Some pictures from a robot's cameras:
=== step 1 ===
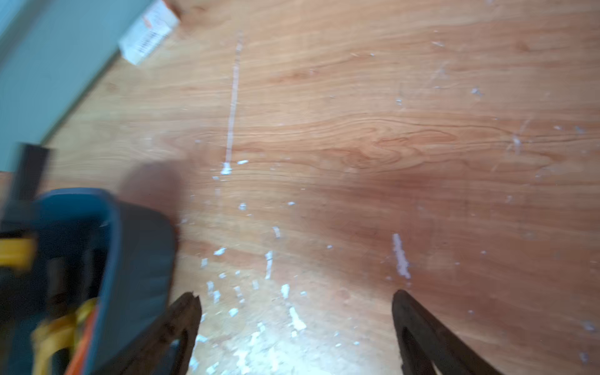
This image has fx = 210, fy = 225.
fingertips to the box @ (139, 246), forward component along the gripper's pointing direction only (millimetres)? 70 mm forward.
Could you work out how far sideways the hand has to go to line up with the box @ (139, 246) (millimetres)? Looks like 128 mm left.
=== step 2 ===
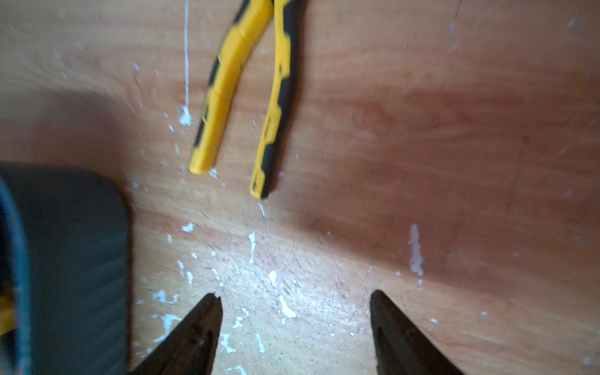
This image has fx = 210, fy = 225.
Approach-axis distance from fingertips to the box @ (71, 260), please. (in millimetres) That'd be 30 mm.
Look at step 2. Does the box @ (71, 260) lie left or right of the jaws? Going by the photo, left.
